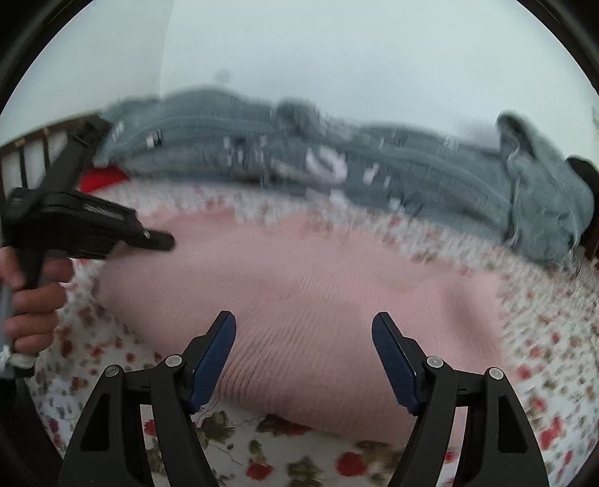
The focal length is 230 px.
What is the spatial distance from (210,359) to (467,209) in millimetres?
532

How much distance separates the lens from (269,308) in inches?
6.49

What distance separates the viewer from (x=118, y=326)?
0.504 feet

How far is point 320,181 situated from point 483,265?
367 mm

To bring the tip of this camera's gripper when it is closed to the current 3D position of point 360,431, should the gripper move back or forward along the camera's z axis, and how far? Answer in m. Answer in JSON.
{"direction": "back", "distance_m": 0.029}

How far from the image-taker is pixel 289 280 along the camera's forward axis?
198 millimetres

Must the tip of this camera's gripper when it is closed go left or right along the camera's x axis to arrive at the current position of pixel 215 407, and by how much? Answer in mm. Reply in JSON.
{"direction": "left", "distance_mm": 58}

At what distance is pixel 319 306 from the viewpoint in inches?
6.77

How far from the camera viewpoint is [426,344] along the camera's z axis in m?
0.137

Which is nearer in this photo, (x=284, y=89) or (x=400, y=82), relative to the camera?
(x=400, y=82)

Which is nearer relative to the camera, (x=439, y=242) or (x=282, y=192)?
(x=439, y=242)

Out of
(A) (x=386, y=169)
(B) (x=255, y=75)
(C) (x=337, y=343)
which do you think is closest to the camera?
(C) (x=337, y=343)

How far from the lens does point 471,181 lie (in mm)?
373

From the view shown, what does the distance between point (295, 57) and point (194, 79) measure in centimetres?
51.9

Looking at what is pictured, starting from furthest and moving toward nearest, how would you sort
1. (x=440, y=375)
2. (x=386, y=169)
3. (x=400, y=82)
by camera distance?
(x=400, y=82) → (x=386, y=169) → (x=440, y=375)

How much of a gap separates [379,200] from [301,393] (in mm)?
432

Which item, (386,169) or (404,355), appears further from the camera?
(386,169)

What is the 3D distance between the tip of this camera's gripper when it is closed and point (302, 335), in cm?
2.2

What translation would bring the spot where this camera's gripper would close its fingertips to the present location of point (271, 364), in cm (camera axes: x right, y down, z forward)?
(-2.0, 2.7, -0.6)

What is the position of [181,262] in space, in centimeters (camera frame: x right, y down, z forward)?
(-11.6, 0.7, 19.6)

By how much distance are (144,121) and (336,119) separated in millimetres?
611

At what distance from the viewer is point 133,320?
0.146 m

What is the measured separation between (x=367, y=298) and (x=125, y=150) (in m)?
0.806

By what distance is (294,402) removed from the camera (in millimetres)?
108

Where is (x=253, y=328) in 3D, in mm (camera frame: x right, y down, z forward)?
(-34, 49, 146)

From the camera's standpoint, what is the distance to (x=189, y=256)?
0.682ft

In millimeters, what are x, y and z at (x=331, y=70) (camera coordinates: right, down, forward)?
(98, -658, 624)
